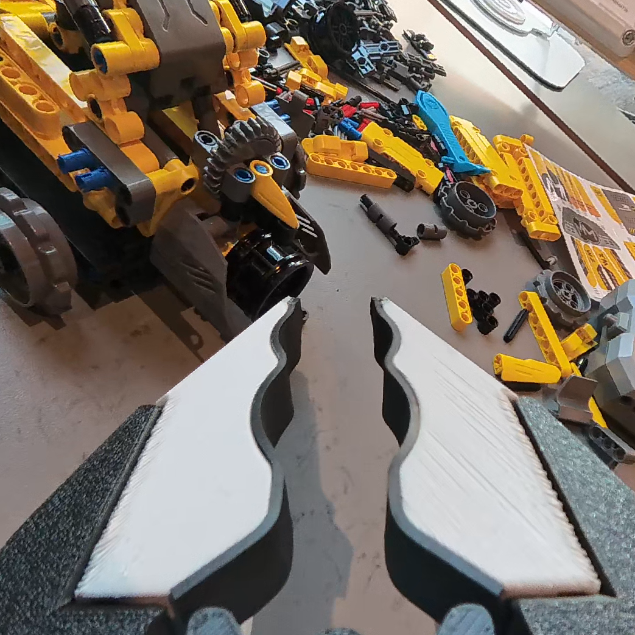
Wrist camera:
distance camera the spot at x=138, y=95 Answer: roughly 15.5cm
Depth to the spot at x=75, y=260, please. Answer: roughly 16.9cm
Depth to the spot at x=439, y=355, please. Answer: roughly 10.9cm
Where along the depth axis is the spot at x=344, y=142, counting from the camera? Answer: roughly 28.1cm
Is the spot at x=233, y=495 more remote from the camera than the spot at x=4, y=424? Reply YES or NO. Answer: NO
